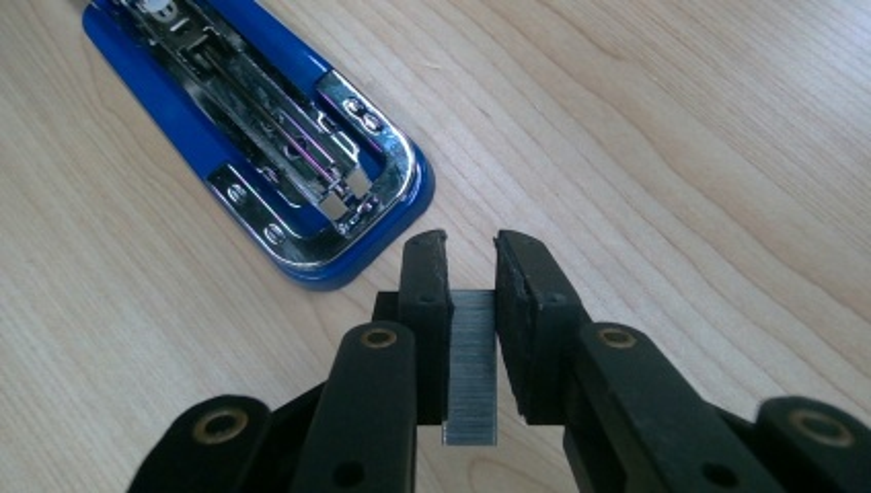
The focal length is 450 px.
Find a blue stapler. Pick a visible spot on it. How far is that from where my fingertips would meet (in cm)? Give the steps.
Where the fingertips would meet: at (469, 280), depth ~ 11.2 cm
Blue stapler: at (307, 161), depth ~ 13.7 cm
Ahead = object depth - fingertip depth = 13.7 - 11.2 = 2.5 cm
Right of the fingertips ~ -4.8 cm
Down from the fingertips ~ -3.5 cm
Total distance = sqrt(ahead**2 + right**2 + down**2) = sqrt(2.5**2 + (-4.8)**2 + (-3.5)**2) = 6.4 cm
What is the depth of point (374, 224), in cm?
13.3
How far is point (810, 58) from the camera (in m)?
0.150
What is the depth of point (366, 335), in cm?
7.2
